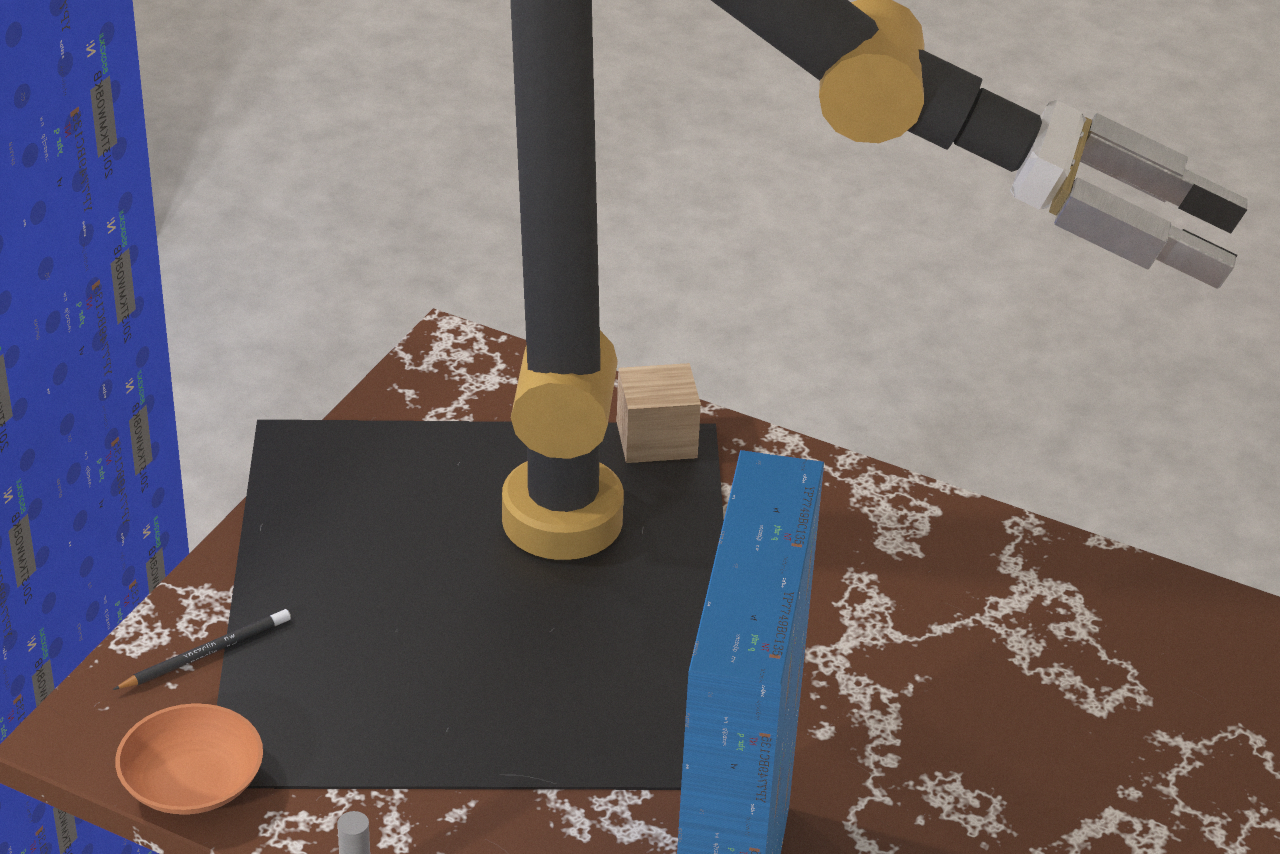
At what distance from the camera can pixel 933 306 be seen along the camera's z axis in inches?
147.37

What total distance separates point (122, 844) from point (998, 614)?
3.625 feet

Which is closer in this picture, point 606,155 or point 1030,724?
point 1030,724

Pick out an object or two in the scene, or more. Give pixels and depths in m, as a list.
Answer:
- pen [206, 649]: 1.845 m
- block [658, 412]: 2.007 m

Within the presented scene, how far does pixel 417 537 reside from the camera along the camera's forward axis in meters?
1.958

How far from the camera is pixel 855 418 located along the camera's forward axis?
11.593 ft

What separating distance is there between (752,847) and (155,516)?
44.33 inches

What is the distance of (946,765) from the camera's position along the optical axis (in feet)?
5.887

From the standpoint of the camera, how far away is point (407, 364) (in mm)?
2129

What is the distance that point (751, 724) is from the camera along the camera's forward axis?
143.6 centimetres

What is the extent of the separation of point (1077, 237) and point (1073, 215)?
2206mm

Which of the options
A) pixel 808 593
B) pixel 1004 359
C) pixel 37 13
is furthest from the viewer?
pixel 1004 359

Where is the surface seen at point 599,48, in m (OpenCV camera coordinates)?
(-0.067, -0.629, 4.279)

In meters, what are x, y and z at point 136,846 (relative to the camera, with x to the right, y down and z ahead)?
(-0.520, 0.433, 2.657)

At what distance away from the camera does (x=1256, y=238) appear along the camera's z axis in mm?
3908

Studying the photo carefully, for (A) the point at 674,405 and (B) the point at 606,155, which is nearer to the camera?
(A) the point at 674,405

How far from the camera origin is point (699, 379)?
3.590 metres

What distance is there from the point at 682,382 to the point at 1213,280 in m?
0.463
